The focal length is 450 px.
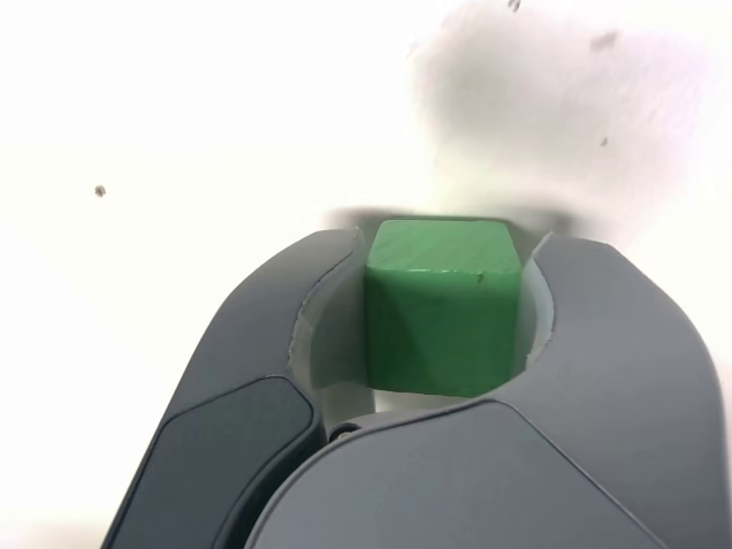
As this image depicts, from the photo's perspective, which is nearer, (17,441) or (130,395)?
(130,395)

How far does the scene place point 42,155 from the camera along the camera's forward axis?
174mm

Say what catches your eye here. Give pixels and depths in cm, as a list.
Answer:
- green cube (441, 307): 11.4 cm

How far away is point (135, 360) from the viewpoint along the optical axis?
0.21 meters

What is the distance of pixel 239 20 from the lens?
14.1 centimetres

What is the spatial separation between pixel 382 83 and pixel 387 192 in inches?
1.39

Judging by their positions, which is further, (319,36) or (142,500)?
(319,36)

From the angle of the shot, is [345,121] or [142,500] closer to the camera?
[142,500]

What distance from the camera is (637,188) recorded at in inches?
5.56

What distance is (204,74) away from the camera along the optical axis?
15.0 centimetres

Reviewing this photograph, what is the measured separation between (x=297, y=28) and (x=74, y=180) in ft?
0.36

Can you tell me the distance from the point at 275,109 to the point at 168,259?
0.08m

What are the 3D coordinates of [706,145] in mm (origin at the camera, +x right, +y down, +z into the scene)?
(101, -38, 133)

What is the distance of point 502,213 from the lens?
152mm

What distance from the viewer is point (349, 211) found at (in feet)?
0.53

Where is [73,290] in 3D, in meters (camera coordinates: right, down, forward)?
(-0.132, 0.007, 0.200)

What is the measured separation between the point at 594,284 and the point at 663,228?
8.4 centimetres

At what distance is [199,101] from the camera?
0.15m
